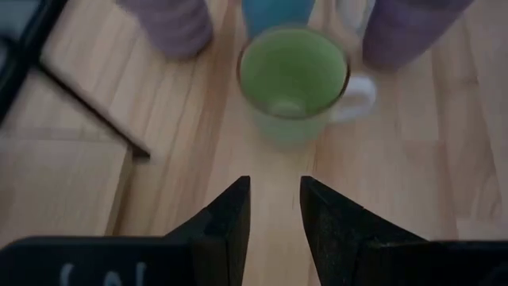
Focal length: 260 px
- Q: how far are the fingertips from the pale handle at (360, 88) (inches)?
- The gap is 6.2 inches.
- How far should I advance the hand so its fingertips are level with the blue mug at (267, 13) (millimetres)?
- 192 millimetres from the fingertips.
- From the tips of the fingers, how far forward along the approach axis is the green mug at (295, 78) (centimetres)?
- The green mug at (295, 78) is 17.5 centimetres ahead.
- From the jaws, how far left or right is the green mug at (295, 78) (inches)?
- 1.2 inches right, roughly.
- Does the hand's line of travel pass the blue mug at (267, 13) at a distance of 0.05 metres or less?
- No.
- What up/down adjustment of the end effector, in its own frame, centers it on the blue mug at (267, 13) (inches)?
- Go 3.7 inches up.
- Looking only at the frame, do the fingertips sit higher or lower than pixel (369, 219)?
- The fingertips are higher in the frame.
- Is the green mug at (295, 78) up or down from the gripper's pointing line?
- The gripper should go up.
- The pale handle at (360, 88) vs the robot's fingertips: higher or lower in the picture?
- In the picture, the pale handle at (360, 88) appears higher than the robot's fingertips.
